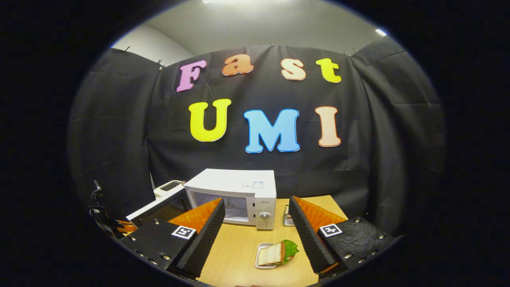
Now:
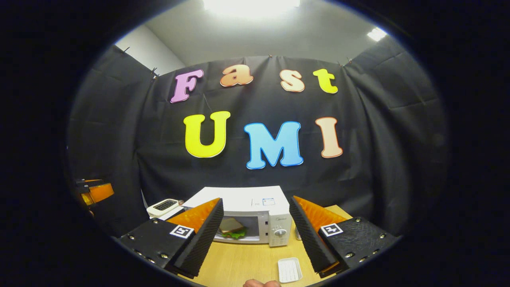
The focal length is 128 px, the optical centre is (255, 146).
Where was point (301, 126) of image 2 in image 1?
[300, 113]
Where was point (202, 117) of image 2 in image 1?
[205, 104]
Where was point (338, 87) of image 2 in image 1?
[341, 76]
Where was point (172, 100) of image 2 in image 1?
[178, 89]
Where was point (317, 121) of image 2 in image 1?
[316, 109]
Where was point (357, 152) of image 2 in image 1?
[356, 144]
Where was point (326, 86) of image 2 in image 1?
[329, 75]
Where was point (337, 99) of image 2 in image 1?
[340, 89]
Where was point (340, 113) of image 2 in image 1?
[342, 103]
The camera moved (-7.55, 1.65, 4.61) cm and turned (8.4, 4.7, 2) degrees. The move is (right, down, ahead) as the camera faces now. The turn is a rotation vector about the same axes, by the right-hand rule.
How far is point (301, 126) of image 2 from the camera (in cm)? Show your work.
In image 1: (300, 113)
Lens distortion: too large to triangulate
Depth ~ 75.4 cm
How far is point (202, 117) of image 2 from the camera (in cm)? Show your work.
In image 1: (205, 104)
Lens distortion: too large to triangulate
Depth ~ 71.8 cm
